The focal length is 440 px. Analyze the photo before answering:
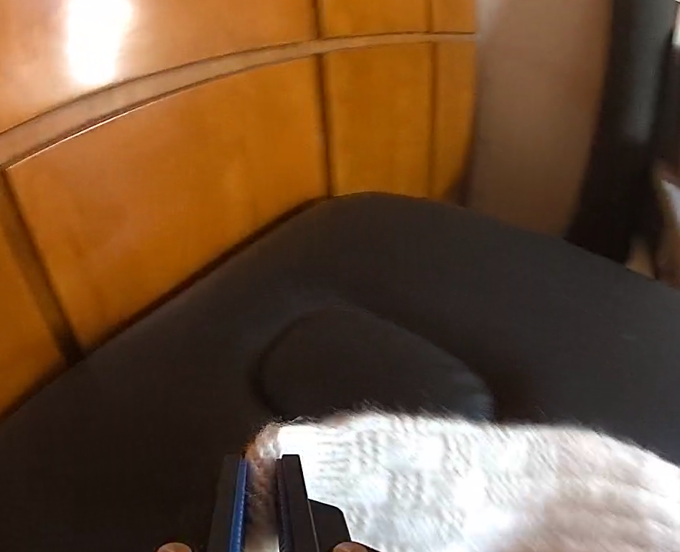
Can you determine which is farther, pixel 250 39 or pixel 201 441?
pixel 250 39

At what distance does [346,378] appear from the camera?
0.276m

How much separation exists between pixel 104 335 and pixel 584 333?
391 millimetres

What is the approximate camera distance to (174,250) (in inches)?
14.78

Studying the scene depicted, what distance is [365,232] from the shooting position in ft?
1.431

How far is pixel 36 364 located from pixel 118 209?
138 millimetres

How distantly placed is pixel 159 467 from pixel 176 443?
19 millimetres

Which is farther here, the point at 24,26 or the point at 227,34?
the point at 227,34

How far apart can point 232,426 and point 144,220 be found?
196 millimetres

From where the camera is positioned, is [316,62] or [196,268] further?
[316,62]

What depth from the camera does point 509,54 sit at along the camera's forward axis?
100.1 cm

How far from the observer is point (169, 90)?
12.98 inches

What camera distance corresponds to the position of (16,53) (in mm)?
199

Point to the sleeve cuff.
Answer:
(268, 447)

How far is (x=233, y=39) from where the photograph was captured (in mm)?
364

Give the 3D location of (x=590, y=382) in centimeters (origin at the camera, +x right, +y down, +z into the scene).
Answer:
(18.2, 6.6, 27.2)

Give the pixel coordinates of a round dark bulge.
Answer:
(354,357)

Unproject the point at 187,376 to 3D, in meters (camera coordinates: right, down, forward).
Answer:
(-0.101, 0.066, 0.276)

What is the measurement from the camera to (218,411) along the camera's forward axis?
25.2 centimetres
